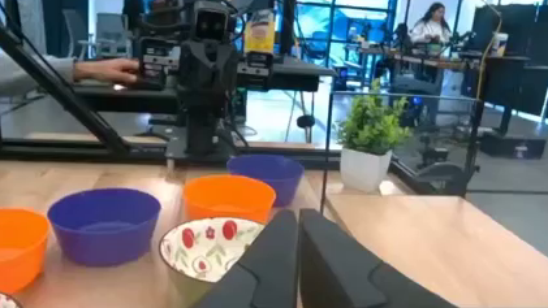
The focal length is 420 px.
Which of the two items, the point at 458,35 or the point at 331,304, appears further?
the point at 458,35

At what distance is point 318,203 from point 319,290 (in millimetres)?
552

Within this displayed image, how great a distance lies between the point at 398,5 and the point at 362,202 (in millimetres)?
4649

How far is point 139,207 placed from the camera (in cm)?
50.0

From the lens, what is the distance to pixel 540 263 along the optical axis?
426mm

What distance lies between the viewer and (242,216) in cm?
48.1

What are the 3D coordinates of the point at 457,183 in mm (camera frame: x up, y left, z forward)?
(-51, -310, 727)

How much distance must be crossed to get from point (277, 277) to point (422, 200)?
53.0cm

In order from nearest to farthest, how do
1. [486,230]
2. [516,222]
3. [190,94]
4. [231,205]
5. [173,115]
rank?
1. [486,230]
2. [231,205]
3. [190,94]
4. [173,115]
5. [516,222]

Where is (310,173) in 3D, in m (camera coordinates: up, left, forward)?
(-0.035, -0.063, 0.751)

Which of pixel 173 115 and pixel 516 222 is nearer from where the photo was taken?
pixel 173 115

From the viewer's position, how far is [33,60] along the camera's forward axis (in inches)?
25.93

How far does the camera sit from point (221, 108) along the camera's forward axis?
0.728 m

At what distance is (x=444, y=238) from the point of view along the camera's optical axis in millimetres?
463

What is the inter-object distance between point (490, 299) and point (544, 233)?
9.045 feet

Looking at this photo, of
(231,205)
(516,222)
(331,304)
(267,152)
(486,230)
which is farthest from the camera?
(516,222)

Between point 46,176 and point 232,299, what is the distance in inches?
26.56

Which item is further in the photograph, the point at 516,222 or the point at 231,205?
the point at 516,222

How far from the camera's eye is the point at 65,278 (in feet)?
1.320

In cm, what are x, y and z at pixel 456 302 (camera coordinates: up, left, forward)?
(-12.1, -14.9, 35.0)

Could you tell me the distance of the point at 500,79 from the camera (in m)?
3.985

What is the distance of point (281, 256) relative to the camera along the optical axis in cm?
7.7

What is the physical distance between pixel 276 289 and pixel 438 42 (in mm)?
4586
